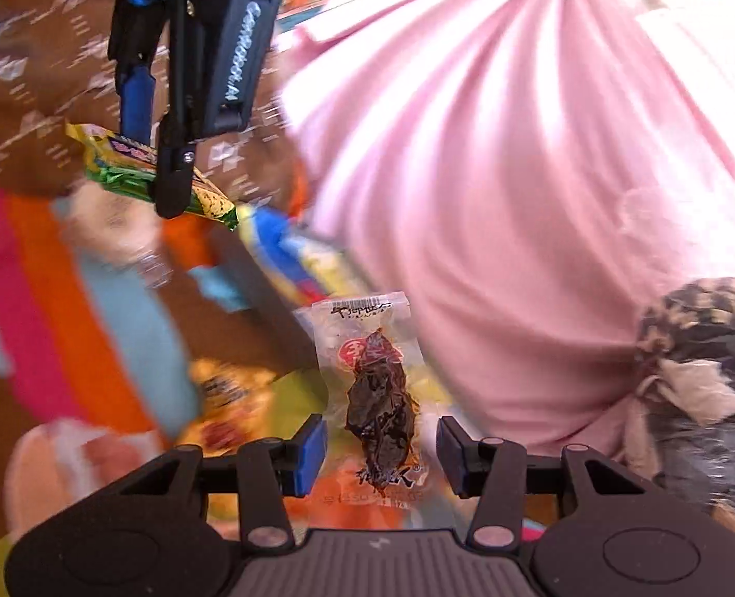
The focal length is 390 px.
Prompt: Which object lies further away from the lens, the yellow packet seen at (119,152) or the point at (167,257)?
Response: The point at (167,257).

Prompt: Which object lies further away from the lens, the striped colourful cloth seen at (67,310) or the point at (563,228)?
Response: The point at (563,228).

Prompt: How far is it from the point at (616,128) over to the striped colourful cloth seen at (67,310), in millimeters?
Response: 784mm.

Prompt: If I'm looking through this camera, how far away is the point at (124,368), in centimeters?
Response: 19.0cm.

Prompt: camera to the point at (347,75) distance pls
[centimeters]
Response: 57.6cm.

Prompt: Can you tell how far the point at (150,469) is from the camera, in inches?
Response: 2.9in.

